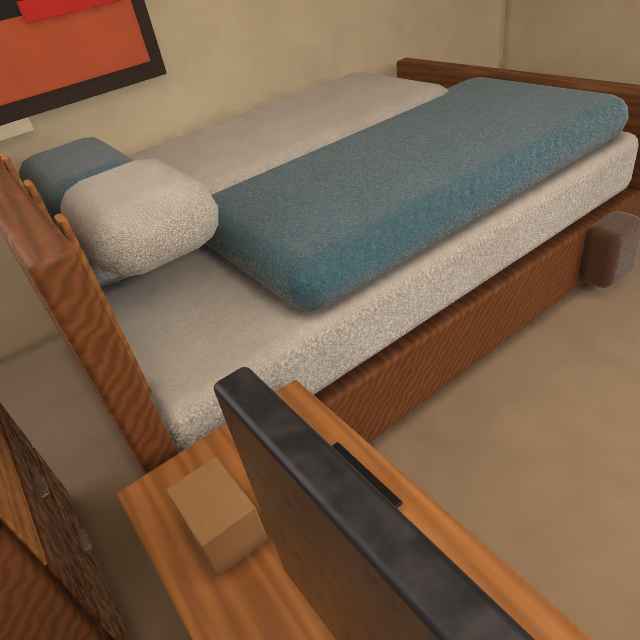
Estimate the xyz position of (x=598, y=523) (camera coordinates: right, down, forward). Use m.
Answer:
(0.874, 0.639, 1.669)

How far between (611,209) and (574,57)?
6.187 ft

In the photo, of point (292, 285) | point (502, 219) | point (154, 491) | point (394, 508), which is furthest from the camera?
point (502, 219)

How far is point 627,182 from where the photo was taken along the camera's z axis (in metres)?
2.460

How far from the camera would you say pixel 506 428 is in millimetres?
2004

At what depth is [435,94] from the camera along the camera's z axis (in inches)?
102.28

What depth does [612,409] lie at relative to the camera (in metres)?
1.998

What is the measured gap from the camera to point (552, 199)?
212.5 centimetres

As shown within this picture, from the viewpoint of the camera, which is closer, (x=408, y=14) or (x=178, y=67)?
(x=178, y=67)

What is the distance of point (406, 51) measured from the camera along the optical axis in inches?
140.76

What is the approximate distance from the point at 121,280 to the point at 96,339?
91.9 centimetres

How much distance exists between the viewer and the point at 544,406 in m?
2.057

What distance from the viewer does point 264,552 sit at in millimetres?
1164

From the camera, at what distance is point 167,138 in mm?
2859

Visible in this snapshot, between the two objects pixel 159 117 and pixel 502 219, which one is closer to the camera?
pixel 502 219

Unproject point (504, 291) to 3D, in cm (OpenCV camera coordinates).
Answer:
(75.0, -11.6, 216.3)

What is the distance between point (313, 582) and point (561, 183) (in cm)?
190.7

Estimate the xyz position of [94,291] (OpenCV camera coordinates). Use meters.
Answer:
(-0.479, -0.061, 1.129)

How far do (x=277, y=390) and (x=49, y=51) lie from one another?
186.2 centimetres

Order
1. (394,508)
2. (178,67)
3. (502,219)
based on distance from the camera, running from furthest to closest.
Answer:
(178,67) > (502,219) > (394,508)

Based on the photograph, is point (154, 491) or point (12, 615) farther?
point (154, 491)

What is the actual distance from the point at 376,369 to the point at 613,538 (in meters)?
0.890

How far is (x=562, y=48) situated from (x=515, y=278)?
2.536 m
